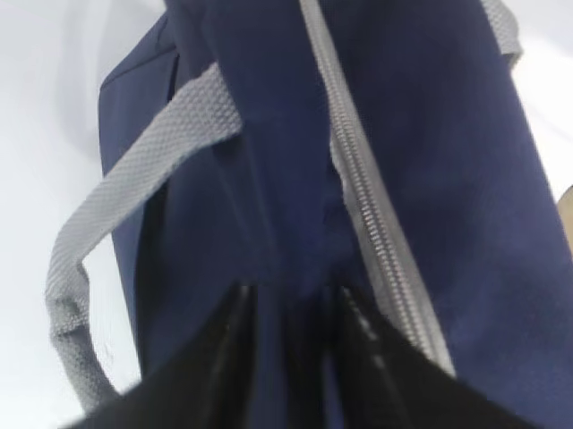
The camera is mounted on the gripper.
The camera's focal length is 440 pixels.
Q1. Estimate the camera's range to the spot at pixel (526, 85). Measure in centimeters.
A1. 37.3 cm

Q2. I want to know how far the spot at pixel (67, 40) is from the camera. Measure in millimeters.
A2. 293 mm

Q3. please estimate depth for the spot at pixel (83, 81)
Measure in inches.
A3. 11.7 in

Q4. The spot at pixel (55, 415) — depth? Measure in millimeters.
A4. 286 mm

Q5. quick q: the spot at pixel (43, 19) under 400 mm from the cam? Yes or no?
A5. Yes

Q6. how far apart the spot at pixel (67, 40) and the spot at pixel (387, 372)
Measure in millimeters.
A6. 302 mm

